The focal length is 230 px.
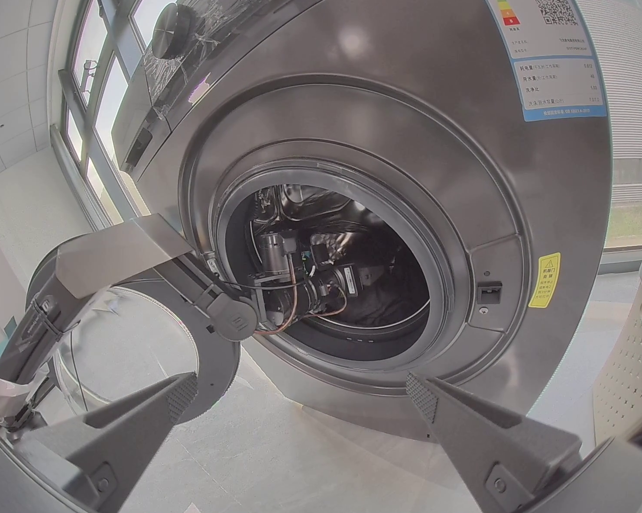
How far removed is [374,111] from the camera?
13.8 cm

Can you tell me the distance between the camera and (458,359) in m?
0.233

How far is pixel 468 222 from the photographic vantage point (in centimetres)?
15.7

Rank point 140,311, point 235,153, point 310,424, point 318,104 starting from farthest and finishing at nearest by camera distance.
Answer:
point 310,424, point 140,311, point 235,153, point 318,104

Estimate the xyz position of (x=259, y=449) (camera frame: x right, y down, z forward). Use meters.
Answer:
(-0.163, 0.560, 0.504)

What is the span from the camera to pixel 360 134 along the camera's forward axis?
154 millimetres

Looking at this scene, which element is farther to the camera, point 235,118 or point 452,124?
point 235,118

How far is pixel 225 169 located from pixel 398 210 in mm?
187

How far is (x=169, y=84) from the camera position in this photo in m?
0.167

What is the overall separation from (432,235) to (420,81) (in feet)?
0.373

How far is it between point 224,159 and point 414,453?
67.2 cm

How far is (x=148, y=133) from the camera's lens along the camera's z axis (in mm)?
226

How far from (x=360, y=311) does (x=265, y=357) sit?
24.7cm

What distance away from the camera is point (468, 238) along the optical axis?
16.4 centimetres

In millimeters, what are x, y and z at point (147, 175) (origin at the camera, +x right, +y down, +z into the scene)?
(-275, -134, 287)

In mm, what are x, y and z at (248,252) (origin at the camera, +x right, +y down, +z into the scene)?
(-125, -8, 379)

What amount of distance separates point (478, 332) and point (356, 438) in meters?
0.476

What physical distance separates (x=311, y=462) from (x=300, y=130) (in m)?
0.688

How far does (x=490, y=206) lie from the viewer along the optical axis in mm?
140

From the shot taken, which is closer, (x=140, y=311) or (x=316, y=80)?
(x=316, y=80)

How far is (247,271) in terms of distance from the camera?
0.374m

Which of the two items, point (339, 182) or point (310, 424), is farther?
point (310, 424)

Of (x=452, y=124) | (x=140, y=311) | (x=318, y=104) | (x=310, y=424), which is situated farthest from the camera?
(x=310, y=424)
